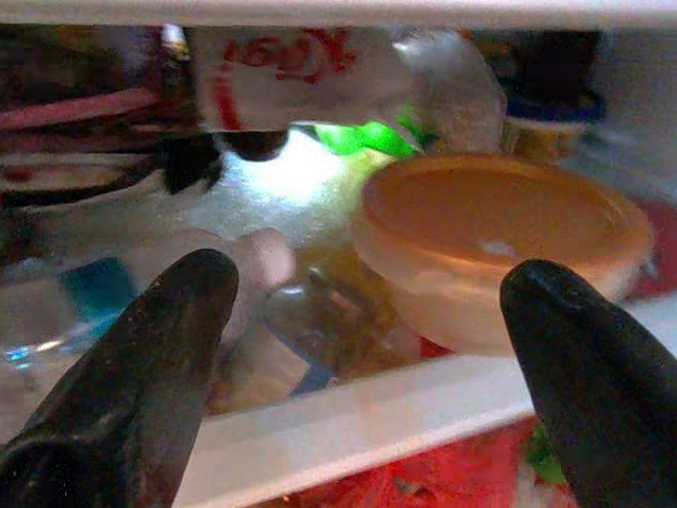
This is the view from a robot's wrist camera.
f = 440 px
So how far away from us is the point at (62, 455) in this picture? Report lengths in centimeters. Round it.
About 5 centimeters.
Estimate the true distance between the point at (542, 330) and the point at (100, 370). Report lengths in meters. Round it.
Looks like 0.08 meters.
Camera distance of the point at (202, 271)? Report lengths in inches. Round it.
That's 3 inches.
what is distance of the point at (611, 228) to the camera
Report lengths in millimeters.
That's 191 millimeters.
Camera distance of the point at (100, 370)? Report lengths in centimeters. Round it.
Around 6 centimeters.
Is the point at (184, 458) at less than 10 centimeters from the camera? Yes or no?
yes
